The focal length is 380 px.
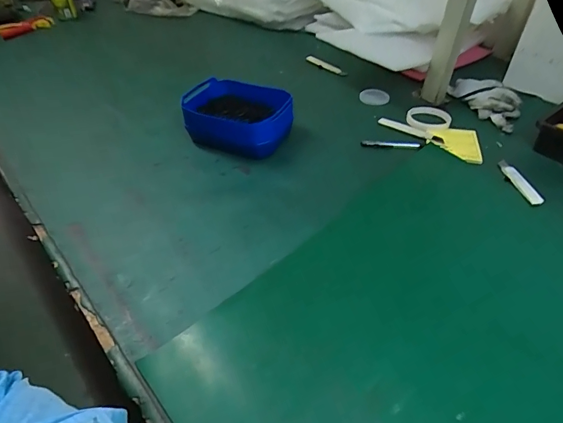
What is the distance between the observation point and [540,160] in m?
0.716

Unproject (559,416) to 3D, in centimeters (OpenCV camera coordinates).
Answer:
(28.9, 21.3, 39.8)

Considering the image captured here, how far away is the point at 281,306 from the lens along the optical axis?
1.576ft

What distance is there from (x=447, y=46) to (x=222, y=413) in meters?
0.811

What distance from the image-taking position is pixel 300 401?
0.406 meters

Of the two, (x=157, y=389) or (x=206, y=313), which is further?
(x=206, y=313)

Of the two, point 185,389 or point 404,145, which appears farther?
point 404,145

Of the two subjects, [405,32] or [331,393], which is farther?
[405,32]

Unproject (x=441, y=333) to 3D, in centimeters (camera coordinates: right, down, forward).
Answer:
(19.0, 14.5, 45.6)

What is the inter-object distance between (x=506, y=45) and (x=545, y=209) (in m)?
0.628

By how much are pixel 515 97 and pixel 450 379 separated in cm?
69.0

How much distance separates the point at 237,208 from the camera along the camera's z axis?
62.8 centimetres

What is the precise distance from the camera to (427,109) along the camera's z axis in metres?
0.829

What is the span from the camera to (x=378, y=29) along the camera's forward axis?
936mm

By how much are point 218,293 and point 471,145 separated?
56.6cm

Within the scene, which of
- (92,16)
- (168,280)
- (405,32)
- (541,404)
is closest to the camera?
(541,404)

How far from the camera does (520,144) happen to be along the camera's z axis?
0.760 metres

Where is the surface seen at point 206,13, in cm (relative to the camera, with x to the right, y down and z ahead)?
(-27.7, -73.2, 141.8)

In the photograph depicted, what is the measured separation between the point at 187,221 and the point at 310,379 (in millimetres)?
312

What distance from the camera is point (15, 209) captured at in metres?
1.692

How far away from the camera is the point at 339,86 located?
982 mm

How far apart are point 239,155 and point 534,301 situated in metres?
0.511

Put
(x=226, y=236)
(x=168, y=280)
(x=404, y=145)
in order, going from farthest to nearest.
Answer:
(x=404, y=145)
(x=226, y=236)
(x=168, y=280)
